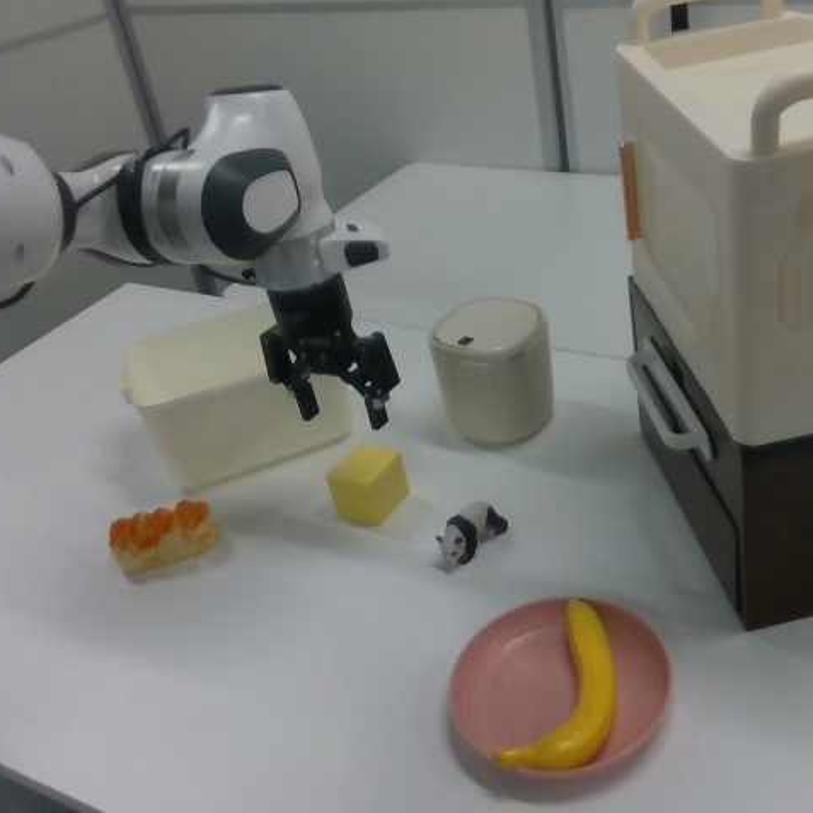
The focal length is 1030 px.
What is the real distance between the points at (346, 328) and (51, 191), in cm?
36.8
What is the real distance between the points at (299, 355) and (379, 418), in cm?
10.2
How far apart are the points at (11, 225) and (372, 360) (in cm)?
40.3
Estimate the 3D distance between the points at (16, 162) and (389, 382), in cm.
43.6
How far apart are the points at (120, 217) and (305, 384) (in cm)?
28.3
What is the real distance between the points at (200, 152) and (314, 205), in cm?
12.4
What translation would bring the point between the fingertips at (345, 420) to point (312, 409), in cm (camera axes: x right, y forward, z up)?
-3.8, 1.9, 1.1
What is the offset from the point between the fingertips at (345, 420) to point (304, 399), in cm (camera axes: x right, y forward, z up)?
-4.4, 0.5, 2.1
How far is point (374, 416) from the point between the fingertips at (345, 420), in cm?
5.3
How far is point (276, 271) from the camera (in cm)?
95.9
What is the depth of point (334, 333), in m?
1.013
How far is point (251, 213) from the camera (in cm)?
85.6
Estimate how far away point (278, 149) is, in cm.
90.4
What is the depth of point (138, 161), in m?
0.879
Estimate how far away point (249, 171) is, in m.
0.855
